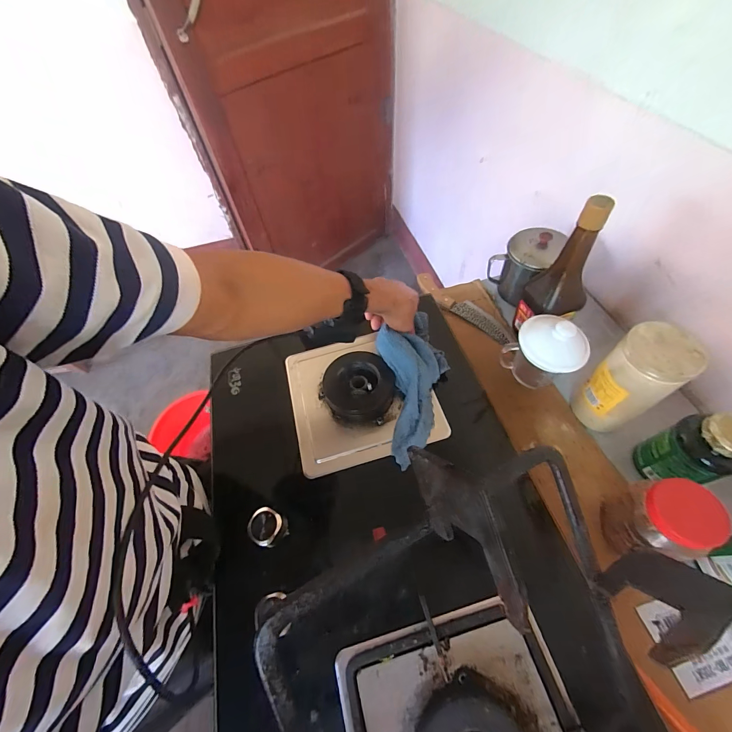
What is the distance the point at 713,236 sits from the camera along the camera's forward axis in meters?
0.49

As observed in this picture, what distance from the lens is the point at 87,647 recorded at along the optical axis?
0.21 m

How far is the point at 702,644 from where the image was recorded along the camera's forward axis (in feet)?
0.54

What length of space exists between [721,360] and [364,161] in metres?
1.50

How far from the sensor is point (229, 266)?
288 millimetres

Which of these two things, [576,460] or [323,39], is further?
[323,39]

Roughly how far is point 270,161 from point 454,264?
0.89 metres

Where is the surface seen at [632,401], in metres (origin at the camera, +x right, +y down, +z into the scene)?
(0.372, 0.050, 0.464)

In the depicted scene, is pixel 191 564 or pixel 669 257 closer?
pixel 191 564

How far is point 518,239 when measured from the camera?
636 millimetres

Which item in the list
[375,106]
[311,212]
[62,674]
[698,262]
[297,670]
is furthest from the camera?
[311,212]

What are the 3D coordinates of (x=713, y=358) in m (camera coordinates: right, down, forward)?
(0.554, -0.012, 0.530)

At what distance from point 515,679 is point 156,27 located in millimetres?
1752

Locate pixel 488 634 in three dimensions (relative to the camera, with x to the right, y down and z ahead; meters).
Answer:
(0.127, 0.280, 0.347)

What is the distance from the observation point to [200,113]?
1.22 metres

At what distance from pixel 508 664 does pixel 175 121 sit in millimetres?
1864

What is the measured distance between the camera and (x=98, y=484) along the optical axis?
0.756 ft

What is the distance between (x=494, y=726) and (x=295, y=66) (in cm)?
153.9

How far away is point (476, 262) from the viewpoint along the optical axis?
147.5cm

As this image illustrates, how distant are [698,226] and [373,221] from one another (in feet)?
4.75

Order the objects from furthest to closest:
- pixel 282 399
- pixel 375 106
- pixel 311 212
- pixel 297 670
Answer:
pixel 311 212 → pixel 375 106 → pixel 282 399 → pixel 297 670

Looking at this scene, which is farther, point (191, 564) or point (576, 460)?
point (576, 460)

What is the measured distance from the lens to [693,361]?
399mm
